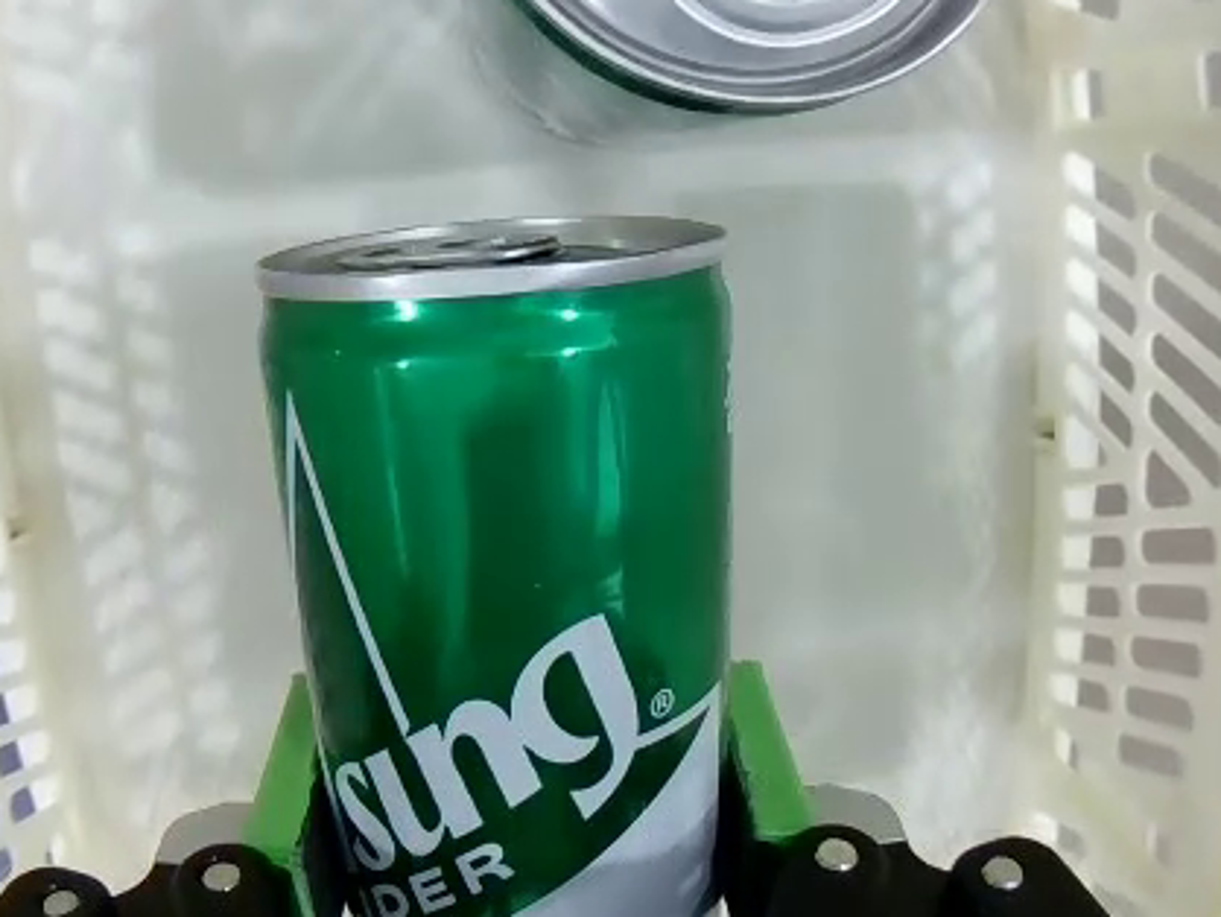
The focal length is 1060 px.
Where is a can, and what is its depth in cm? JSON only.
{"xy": [498, 392], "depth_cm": 9.5}
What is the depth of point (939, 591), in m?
0.235
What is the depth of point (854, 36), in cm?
8.4
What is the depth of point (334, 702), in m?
0.109
